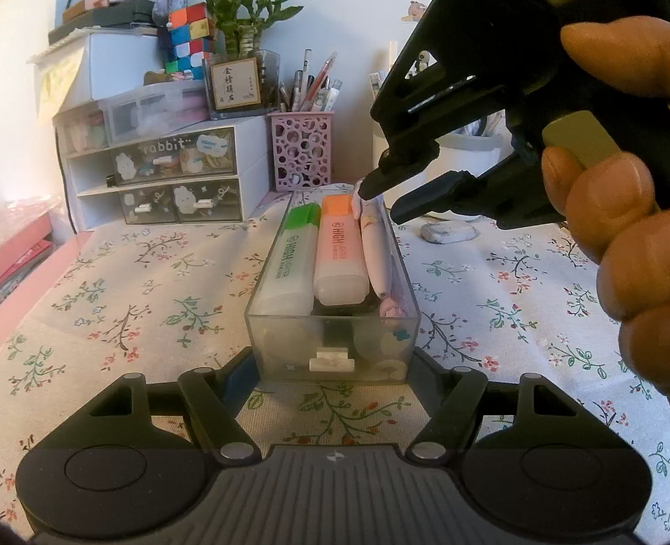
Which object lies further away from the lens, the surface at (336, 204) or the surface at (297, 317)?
The surface at (336, 204) is the farther one.
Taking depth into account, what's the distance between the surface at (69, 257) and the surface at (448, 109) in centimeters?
It's about 35.5 cm.
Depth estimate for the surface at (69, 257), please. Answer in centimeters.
That's 25.5 cm.
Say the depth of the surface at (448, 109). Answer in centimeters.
10.6 cm, roughly.
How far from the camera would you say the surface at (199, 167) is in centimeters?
The camera is 27.3 cm from the surface at (199, 167).
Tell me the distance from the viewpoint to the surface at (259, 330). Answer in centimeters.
12.9 cm, roughly.
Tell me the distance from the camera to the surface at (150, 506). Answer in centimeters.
3.9 cm.
